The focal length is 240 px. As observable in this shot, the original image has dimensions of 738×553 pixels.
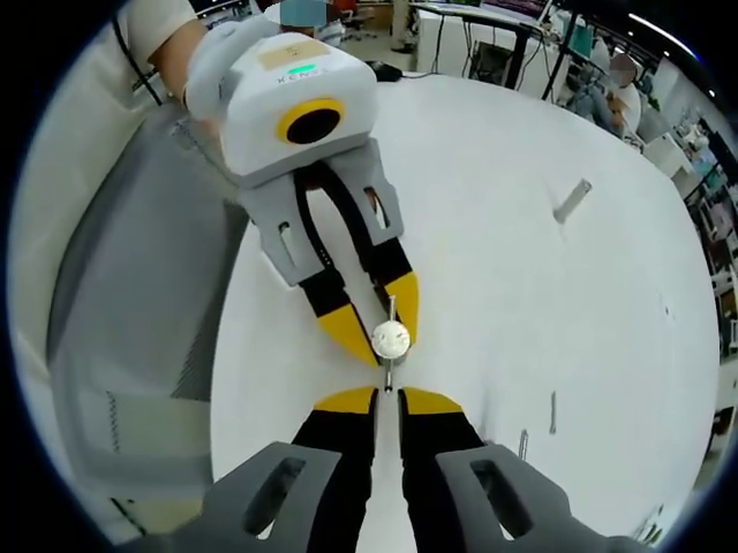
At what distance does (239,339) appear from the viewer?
180 mm

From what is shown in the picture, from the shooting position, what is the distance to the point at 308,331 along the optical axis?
0.601 ft

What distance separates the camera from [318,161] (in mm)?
119

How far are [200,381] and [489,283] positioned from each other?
1.176 ft

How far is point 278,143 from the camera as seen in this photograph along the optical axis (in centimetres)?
8.0

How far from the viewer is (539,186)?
23.8 cm

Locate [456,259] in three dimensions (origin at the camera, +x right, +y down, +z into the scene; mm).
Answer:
(64, -18, 203)

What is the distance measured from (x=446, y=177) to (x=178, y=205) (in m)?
0.29

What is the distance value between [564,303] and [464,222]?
12.7 centimetres

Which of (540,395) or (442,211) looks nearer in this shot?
(540,395)

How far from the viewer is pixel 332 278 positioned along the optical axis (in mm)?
127

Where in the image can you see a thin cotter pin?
[390,360]

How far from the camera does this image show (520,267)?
7.83 inches

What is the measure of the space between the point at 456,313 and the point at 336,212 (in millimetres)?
142

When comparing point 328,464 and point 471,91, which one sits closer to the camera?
point 328,464

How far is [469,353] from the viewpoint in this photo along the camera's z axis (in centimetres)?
17.4

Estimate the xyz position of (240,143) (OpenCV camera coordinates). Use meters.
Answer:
(-0.054, -0.053, 0.071)

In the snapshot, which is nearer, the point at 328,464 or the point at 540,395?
the point at 328,464
